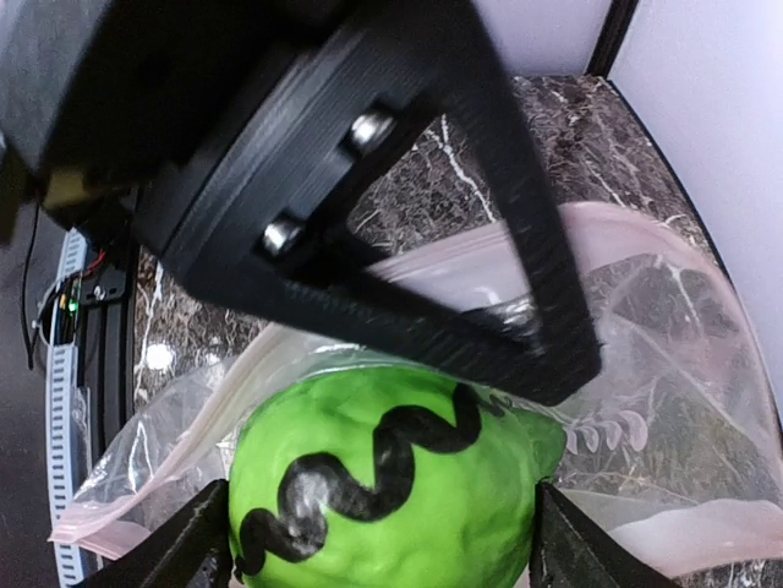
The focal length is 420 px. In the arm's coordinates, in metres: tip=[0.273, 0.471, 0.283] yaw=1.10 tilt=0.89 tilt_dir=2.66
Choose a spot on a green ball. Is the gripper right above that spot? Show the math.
Green ball: at (447, 521)
Spot straight below the gripper: (381, 507)
Offset right in the image ≈ 0.013 m
Offset up in the image ≈ -0.001 m
Image right, in the arm's axes = (cos(yaw), sin(yaw)) = (cos(1.10), sin(1.10)) = (0.454, 0.891)
Image up, in the arm's axes = (-sin(yaw), cos(yaw)) = (-0.891, 0.454)
Move = offset right · image right + offset up · image up = 0.013 · (0.454, 0.891) + (-0.001) · (-0.891, 0.454) = (0.007, 0.011) m
Target = tip + move = (0.273, 0.471) + (0.007, 0.011) = (0.280, 0.482) m
Distance to move = √(0.007² + 0.011²) = 0.013 m
Lined up (within 0.02 m)? 0.013 < 0.02, so yes
